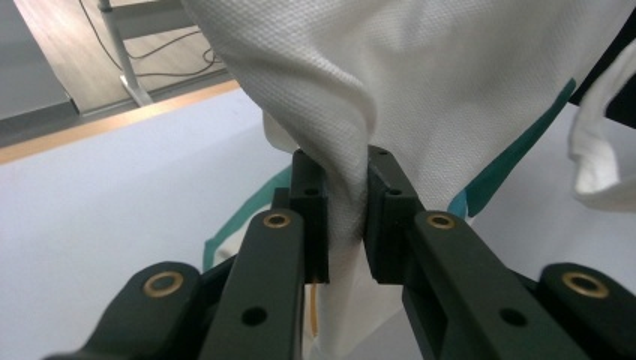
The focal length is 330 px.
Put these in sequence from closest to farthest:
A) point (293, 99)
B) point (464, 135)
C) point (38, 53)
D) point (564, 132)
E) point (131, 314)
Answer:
1. point (131, 314)
2. point (293, 99)
3. point (464, 135)
4. point (564, 132)
5. point (38, 53)

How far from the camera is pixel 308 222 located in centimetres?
8.6

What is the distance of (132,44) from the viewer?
2.07 metres

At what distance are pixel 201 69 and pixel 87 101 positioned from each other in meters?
0.62

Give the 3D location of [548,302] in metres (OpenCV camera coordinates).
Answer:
(0.044, 0.023, 0.062)

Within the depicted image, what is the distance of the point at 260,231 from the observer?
7.1 centimetres

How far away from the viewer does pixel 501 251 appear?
0.30m

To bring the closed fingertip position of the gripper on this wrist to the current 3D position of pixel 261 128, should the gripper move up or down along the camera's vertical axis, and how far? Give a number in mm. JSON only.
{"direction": "up", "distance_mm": 61}

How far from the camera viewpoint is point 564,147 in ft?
1.42

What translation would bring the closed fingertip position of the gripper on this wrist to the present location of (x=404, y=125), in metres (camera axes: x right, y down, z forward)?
(0.031, -0.018, 0.028)

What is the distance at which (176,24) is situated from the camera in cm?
160.7

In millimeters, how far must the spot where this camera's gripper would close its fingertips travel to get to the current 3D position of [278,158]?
268

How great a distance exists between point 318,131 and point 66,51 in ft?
7.91

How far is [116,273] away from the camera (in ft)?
0.83

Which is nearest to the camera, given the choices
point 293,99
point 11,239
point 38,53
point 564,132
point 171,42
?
point 293,99

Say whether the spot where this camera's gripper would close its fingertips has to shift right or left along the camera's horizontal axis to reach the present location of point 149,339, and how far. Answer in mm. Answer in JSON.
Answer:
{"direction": "left", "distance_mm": 32}

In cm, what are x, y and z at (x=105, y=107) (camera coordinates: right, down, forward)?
(-100.6, -34.6, 153.0)

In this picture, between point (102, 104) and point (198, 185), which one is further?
point (102, 104)

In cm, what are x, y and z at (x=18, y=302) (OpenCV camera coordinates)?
(-21.6, 8.8, 23.4)

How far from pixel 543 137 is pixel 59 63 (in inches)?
88.76

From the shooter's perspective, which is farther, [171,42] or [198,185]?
[171,42]

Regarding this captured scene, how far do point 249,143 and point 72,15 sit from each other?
249.1 centimetres

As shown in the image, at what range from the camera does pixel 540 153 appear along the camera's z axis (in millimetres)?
415

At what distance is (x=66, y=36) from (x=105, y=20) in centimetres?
85.6

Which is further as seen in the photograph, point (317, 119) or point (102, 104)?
point (102, 104)

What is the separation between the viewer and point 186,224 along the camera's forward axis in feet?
0.96

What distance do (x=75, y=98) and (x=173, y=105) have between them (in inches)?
58.84
